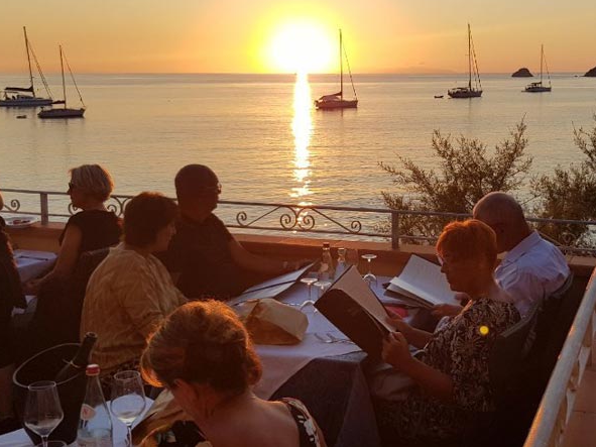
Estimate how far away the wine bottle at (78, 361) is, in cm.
228.9
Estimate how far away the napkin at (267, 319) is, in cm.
372.7
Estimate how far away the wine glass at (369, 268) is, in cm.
502.0
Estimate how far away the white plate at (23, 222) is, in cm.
749.4
